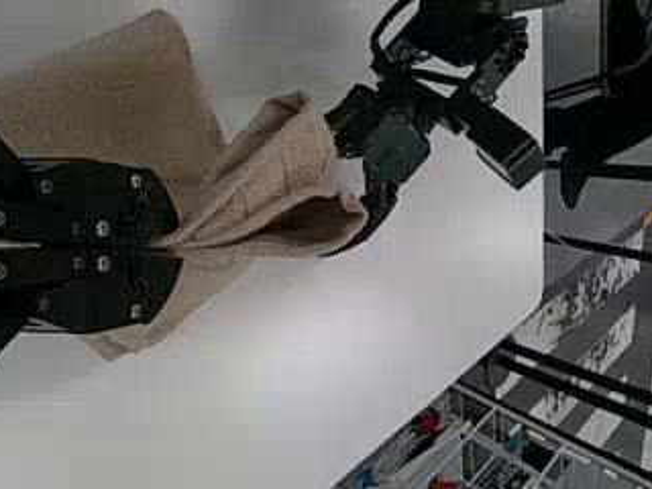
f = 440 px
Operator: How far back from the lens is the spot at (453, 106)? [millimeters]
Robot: 344 millimeters from the camera.
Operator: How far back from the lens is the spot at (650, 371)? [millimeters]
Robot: 4789 millimeters from the camera.
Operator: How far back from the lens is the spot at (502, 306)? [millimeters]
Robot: 758 millimeters from the camera.
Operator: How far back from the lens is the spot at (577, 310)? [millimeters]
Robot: 3213 millimeters from the camera.
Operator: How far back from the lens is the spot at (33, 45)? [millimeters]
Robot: 289 millimeters from the camera.
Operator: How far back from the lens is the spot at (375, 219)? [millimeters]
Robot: 446 millimeters from the camera.
